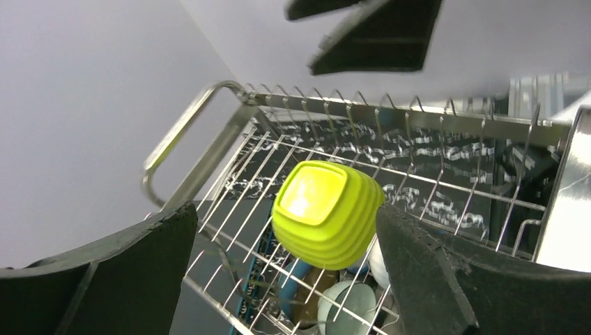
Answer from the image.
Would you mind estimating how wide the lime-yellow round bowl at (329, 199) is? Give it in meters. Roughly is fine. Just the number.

0.09

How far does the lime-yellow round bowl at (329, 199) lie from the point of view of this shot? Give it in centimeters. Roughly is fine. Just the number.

26

